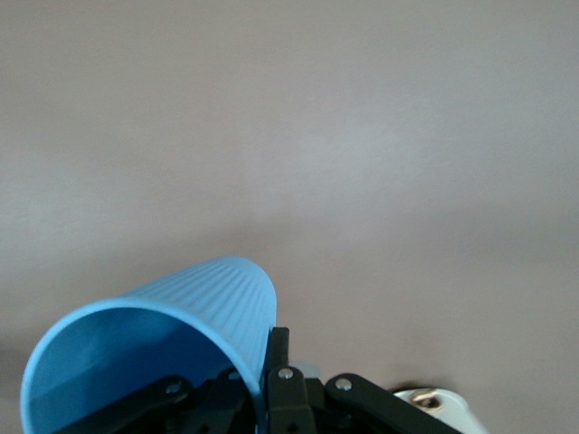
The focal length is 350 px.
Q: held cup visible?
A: Yep.
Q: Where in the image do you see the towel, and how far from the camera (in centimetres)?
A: Not found.
